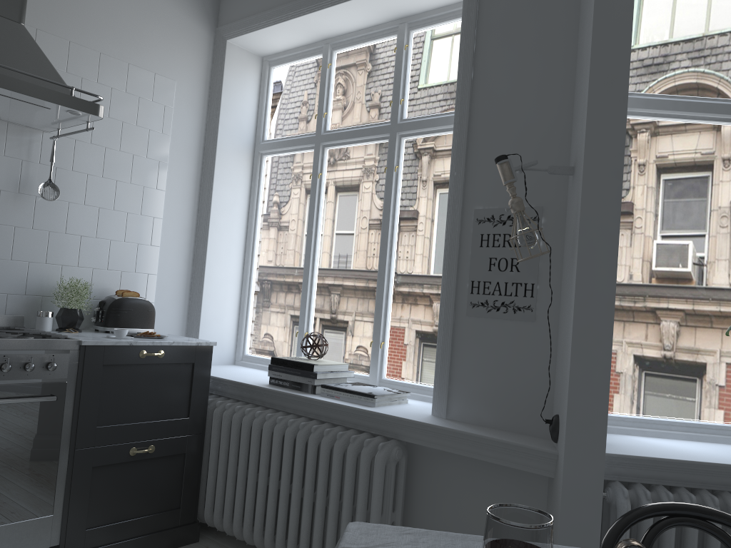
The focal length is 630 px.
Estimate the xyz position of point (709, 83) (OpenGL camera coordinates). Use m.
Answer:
(1.50, 0.83, -2.77)

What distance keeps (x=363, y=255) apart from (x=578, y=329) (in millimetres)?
1630

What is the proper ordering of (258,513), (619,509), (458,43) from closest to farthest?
(619,509) → (258,513) → (458,43)

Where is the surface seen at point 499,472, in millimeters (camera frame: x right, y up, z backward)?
(535, -792, -2531)

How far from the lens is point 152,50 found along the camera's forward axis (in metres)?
3.67

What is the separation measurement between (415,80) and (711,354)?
198 centimetres

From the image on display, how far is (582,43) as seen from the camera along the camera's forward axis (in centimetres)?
237

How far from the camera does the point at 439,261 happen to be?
322cm

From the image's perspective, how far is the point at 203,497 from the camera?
131 inches

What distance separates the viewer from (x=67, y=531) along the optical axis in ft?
9.02

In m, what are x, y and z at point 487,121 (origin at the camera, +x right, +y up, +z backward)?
(0.52, 0.65, -2.71)

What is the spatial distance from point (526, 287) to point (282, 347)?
6.00 feet

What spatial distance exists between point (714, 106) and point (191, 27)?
115 inches

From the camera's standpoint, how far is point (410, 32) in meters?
3.45

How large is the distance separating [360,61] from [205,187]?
122 centimetres

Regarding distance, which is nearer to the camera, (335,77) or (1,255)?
(1,255)

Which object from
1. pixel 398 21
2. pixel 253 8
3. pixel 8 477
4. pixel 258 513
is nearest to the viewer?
pixel 8 477

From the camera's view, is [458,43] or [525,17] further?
[458,43]

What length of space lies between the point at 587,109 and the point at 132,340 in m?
2.21

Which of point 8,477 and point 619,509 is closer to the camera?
point 619,509

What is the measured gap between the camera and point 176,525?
3176 mm

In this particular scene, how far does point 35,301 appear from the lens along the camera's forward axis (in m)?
3.21

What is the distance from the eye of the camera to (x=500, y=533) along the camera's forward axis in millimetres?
740
